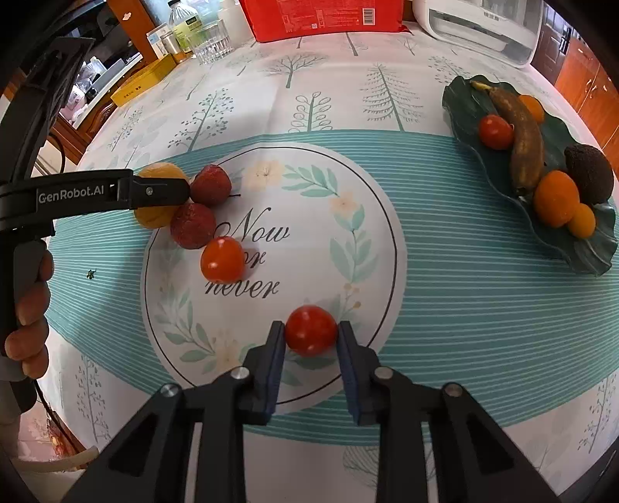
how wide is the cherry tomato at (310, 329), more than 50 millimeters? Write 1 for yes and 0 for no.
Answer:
0
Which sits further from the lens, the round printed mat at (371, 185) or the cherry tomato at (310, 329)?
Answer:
round printed mat
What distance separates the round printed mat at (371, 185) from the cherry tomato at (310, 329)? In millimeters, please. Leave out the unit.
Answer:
105
